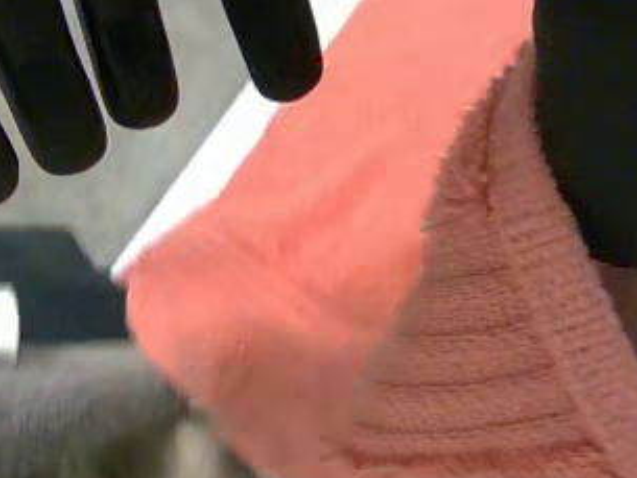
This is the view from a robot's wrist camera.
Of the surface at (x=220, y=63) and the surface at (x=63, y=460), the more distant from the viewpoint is the surface at (x=220, y=63).
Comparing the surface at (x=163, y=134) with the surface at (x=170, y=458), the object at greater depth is the surface at (x=163, y=134).
